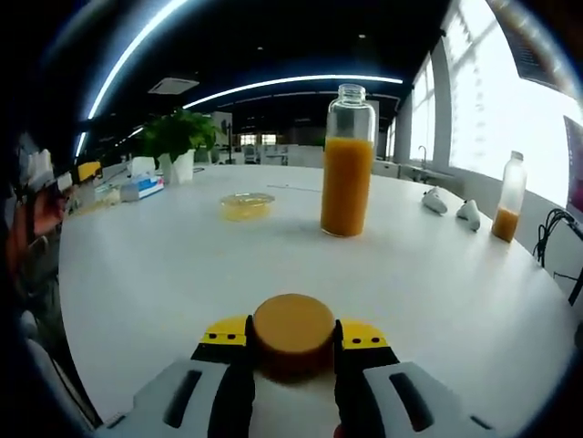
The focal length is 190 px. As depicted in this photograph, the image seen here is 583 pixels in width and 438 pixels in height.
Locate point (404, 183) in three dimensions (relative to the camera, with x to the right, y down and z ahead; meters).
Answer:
(0.463, -0.184, 0.752)

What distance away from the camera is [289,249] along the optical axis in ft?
0.77

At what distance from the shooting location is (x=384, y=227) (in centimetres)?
30.4

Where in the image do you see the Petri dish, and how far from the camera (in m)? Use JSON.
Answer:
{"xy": [246, 205], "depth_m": 0.326}

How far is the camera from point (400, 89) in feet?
10.85

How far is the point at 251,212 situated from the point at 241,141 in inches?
207.95

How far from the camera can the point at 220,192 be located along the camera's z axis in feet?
1.60

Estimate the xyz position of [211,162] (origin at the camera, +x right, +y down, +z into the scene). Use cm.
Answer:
(-153.9, -109.3, 300.0)

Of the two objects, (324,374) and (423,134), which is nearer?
(324,374)

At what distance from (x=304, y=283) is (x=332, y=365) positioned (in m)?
0.09

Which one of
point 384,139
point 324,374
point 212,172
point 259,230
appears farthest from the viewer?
point 384,139

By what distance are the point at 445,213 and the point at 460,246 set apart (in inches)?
7.97

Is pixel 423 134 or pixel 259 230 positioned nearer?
pixel 259 230

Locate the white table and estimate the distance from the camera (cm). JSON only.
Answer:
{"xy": [437, 292], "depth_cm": 15.3}

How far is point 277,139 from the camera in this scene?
4.92 m

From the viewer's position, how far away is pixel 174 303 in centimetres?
13.5

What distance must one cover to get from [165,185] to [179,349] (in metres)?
0.73

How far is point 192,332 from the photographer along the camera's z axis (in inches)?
4.42

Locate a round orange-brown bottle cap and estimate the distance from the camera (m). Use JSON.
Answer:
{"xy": [293, 319], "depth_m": 0.097}

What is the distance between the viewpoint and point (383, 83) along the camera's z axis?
3.22 m
